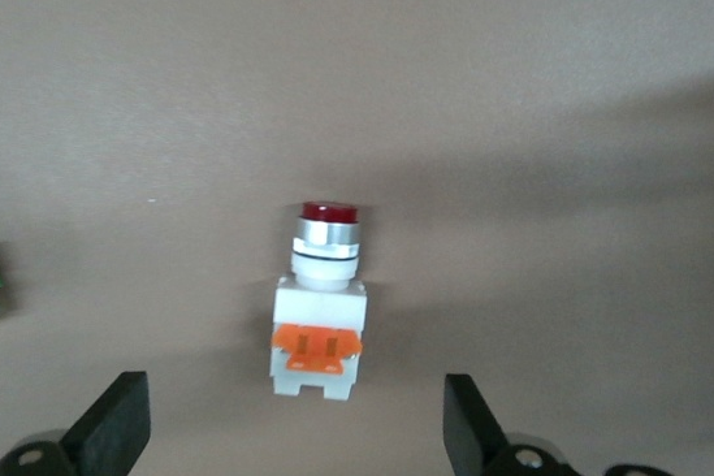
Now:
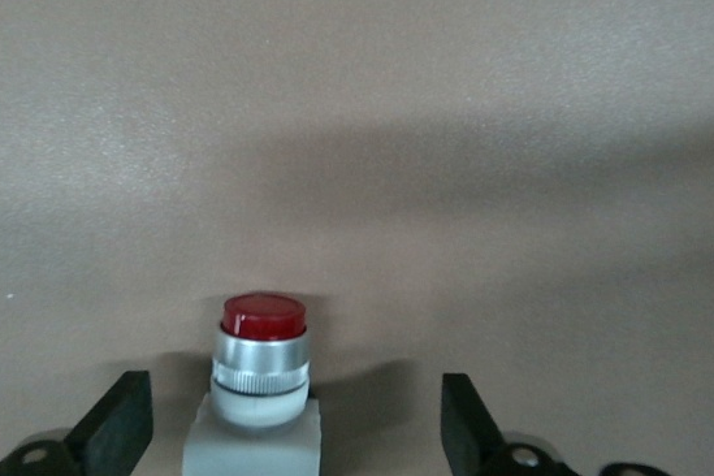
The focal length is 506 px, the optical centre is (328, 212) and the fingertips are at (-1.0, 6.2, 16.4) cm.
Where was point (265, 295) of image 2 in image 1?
[327, 203]
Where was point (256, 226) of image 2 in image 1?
[322, 162]
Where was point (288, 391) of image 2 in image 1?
[344, 259]
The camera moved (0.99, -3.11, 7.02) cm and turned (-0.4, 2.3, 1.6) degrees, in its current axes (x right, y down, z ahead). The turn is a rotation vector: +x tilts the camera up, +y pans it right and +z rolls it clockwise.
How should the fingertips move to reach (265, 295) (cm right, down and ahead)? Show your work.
Same point in image 1: (327, 203)
Lens distortion: small
Corrected for the turn = (327, 203) rotated by (0.4, -2.3, -1.6) degrees = (306, 200)
Parallax in y = 200 − 295 = -95 px
Pixels from centre = 200 − 212 = -12 px
Depth = (focal length × move down − pixels from centre × move ahead) / parallax = (506 × (-3.11) − (-12) × 7.02) / (-95) = (-1573.66 − (-84.24)) / (-95) = -1489.42 / (-95) = 15.7 cm
Right of the camera = (x − centre x) × depth / focal length = (265 − 328) × 15.7 / 506 = -2.0 cm
Down from the camera = (y − centre y) × depth / focal length = (295 − 212) × 15.7 / 506 = 2.6 cm
Offset = (right, down, depth) − fingertips = (-2.0, 2.6, 15.7) − (-1.0, 6.2, 16.4) = (-1.0, -3.6, -0.7) cm
Between the fingers? no
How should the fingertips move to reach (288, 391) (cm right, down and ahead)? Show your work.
Same point in image 1: (344, 259)
Lens distortion: small
Corrected for the turn = (344, 259) rotated by (0.4, -2.3, -1.6) degrees = (325, 255)
Parallax in y = 255 − 391 = -136 px
Pixels from centre = 255 − 212 = 43 px
Depth = (focal length × move down − pixels from centre × move ahead) / parallax = (506 × (-3.11) − 43 × 7.02) / (-136) = (-1573.66 − 301.86) / (-136) = -1875.52 / (-136) = 13.8 cm
Right of the camera = (x − centre x) × depth / focal length = (288 − 328) × 13.8 / 506 = -1.1 cm
Down from the camera = (y − centre y) × depth / focal length = (391 − 212) × 13.8 / 506 = 4.9 cm
Offset = (right, down, depth) − fingertips = (-1.1, 4.9, 13.8) − (-1.0, 6.2, 16.4) = (-0.1, -1.3, -2.6) cm
Between the fingers? maybe
